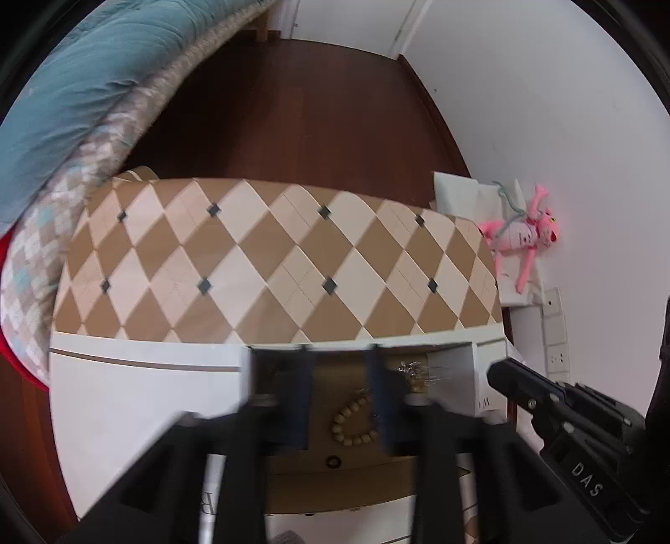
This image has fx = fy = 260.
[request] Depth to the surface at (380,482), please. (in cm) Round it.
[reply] 16
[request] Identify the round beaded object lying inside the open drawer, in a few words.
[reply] A beaded bracelet
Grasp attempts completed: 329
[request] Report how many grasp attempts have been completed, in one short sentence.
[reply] 329 grasp attempts have been completed.
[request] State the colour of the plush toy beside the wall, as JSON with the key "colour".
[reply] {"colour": "pink"}
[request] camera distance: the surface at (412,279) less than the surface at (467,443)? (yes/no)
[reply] No
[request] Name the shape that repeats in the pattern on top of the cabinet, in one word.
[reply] Diamonds
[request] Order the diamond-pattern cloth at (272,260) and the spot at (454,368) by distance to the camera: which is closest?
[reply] spot at (454,368)
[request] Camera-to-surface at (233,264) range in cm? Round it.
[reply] 23
